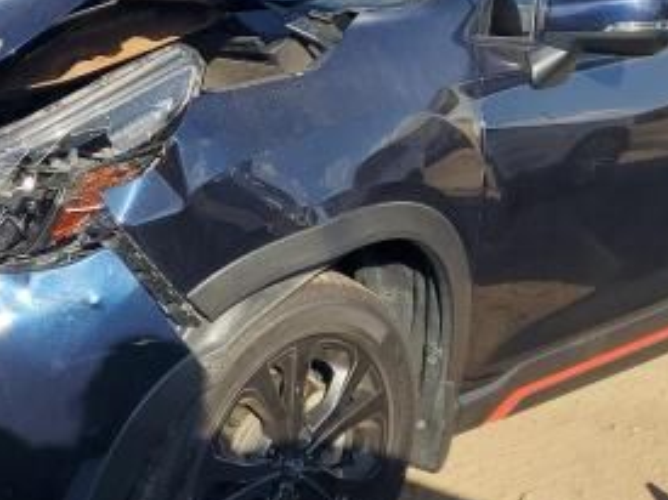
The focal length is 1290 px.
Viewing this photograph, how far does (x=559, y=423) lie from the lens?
431cm

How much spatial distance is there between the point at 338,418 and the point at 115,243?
82 centimetres

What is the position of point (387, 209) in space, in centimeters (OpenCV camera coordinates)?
(11, -9, 278)

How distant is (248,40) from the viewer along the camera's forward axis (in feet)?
8.64

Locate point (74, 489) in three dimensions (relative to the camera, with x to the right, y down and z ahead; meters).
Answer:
(-0.48, 0.44, 2.36)

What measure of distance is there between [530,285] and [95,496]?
53.6 inches

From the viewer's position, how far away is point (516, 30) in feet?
10.5

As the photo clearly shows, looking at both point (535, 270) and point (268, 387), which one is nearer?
point (268, 387)

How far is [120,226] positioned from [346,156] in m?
0.58

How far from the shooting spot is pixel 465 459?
12.9 feet

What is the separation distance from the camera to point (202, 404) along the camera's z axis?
8.16 feet

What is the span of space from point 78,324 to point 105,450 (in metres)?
0.26

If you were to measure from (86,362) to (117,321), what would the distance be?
94 millimetres

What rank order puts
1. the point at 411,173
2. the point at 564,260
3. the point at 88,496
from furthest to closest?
the point at 564,260, the point at 411,173, the point at 88,496

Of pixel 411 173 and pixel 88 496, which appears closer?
pixel 88 496

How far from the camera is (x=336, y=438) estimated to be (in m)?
2.92

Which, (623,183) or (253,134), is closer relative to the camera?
(253,134)

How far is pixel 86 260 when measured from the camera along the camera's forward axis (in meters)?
2.26

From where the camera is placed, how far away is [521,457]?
4.02 meters

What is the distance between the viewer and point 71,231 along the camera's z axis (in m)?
2.27

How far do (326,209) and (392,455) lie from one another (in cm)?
70

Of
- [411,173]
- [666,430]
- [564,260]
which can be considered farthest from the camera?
[666,430]

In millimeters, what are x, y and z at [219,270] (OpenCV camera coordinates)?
(-220, 40, 2471)
